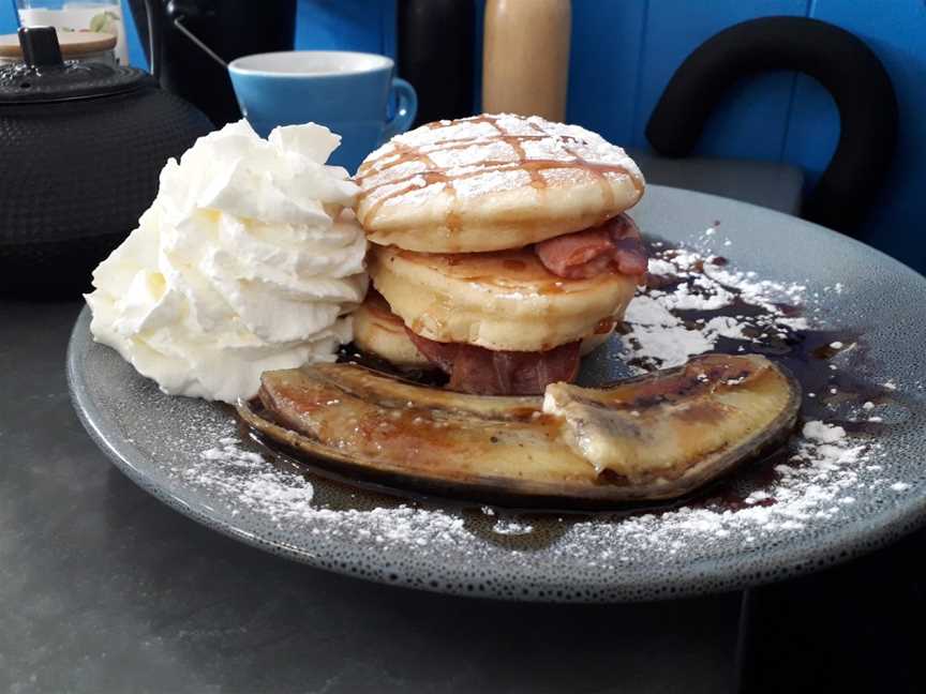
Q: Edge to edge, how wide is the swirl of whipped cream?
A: roughly 8.1 cm
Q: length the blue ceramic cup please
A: roughly 9.6 cm
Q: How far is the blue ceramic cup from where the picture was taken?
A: roughly 61.9 cm
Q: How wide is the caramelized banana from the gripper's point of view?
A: roughly 3.2 cm
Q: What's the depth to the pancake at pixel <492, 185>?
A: roughly 41.7 cm
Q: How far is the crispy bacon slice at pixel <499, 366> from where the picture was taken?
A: roughly 43.1 cm
